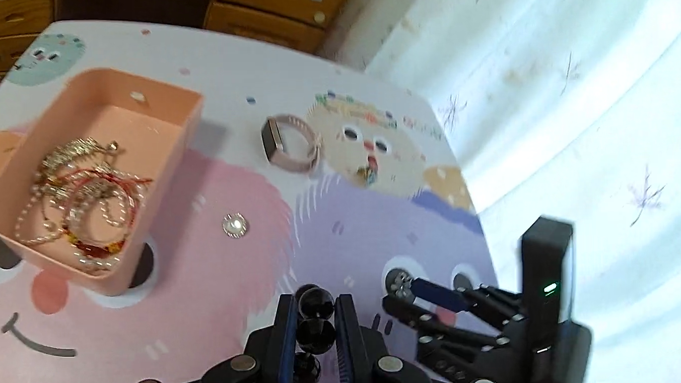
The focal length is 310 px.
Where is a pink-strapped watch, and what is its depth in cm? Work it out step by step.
Location: (271, 134)
Endpoints: (262, 129), (319, 156)
Size in the image = √((319 - 262)² + (156 - 129)²) = 63 px
Actual size ≈ 6.3 cm
Distance = focal length × actual size / size in the image = 310 × 6.3 / 63 = 31.0 cm
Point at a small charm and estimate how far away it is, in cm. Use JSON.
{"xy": [234, 225], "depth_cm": 25.4}
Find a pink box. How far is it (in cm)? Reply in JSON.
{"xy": [153, 118], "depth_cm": 26.2}
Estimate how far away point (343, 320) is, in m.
0.100
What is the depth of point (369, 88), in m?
0.452
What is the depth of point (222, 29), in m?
0.714
